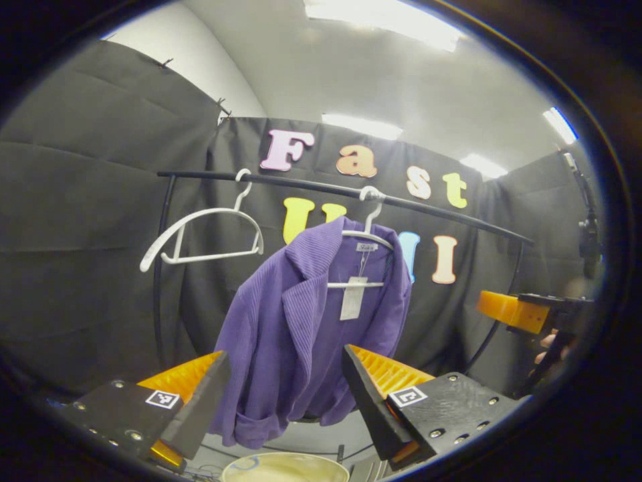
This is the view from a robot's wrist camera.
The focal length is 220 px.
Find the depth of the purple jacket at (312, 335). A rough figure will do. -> Approx. 26 centimeters
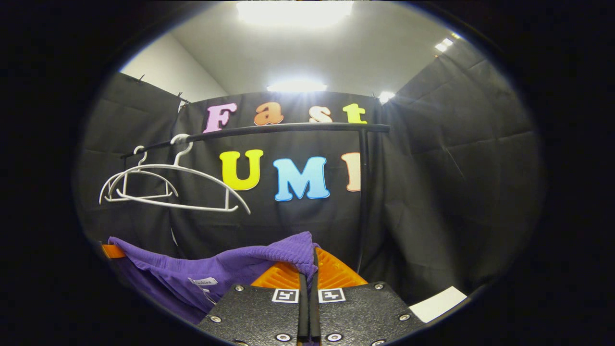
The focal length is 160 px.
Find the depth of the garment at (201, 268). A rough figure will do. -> Approx. 14 centimeters
